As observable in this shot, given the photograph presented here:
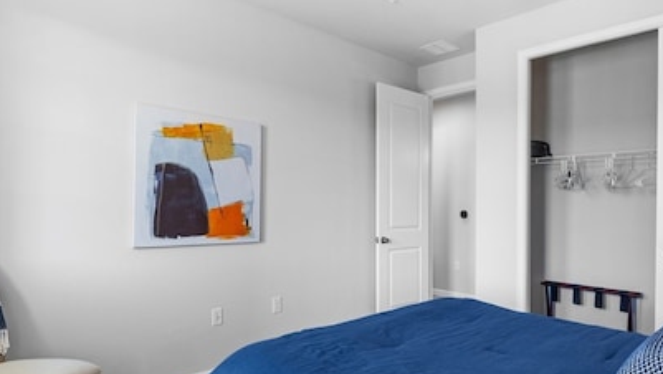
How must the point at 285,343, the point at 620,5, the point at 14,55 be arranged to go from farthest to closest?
the point at 620,5, the point at 14,55, the point at 285,343

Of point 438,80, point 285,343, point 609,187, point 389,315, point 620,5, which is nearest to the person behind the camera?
point 285,343

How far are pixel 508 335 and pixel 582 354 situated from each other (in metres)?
0.30

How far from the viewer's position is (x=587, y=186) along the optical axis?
3.70 meters

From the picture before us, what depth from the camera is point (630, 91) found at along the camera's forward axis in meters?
3.55

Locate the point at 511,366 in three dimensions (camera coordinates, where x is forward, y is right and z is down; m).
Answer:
(1.42, 0.56, 0.56)

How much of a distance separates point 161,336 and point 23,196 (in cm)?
111

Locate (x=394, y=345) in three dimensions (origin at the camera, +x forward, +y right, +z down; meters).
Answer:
(1.70, 0.23, 0.58)

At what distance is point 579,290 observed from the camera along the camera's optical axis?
11.9 feet

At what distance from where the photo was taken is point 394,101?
13.7ft

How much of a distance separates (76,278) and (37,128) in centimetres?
81

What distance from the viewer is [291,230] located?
361 centimetres

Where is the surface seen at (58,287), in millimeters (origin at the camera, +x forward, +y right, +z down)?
(2582, -1446, 537)

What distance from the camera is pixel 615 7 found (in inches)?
118

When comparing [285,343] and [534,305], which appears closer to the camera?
[285,343]

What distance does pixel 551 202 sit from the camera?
3941 millimetres

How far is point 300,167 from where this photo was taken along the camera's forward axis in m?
3.68

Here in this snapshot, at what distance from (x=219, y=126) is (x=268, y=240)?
2.89 feet

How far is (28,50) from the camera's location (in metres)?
2.54

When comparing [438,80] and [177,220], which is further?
[438,80]

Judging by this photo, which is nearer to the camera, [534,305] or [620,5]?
[620,5]

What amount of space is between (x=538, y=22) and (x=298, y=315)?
9.06ft

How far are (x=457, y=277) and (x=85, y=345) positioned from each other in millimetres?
4179
